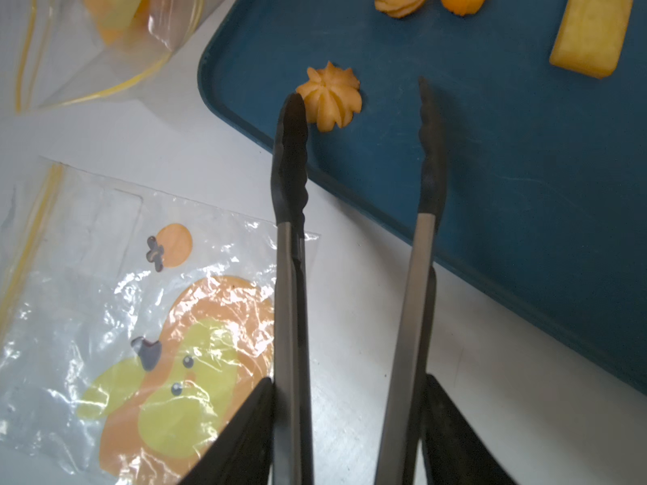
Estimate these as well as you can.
The along-axis distance from the fingertips to the blue tray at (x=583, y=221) works out to 91 millimeters.
Compared with the fingertips, the blue tray sits off to the side by 146 millimeters to the right.
